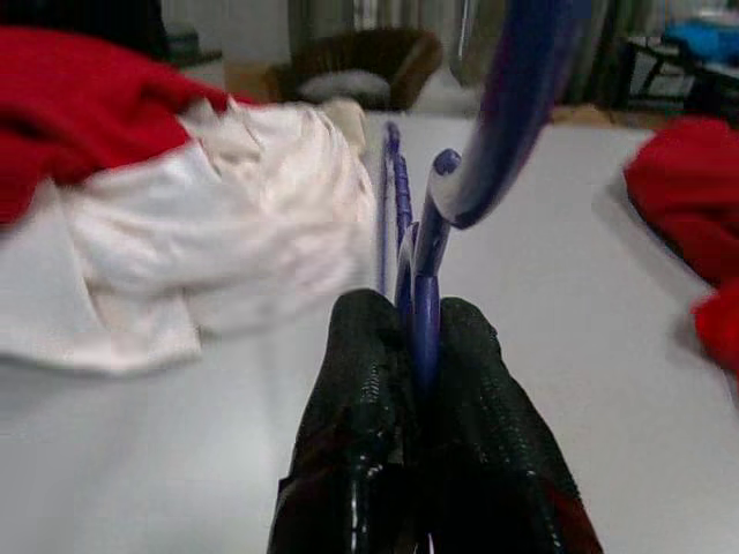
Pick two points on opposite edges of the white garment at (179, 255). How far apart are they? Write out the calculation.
Actual size ~ 11.0 cm
Endpoints: (136, 164), (216, 332)
Size in pixels = sqrt((216 - 136)**2 + (332 - 164)**2) = 186 px
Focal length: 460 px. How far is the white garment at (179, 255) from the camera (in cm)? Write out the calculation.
Depth = focal length * actual size / size in pixels = 460 * 11.0 / 186 = 27.2 cm
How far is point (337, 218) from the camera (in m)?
0.33
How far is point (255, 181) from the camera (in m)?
0.31
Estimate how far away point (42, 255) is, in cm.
22.6
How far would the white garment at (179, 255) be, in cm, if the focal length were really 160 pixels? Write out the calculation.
Depth = focal length * actual size / size in pixels = 160 * 11.0 / 186 = 9.5 cm
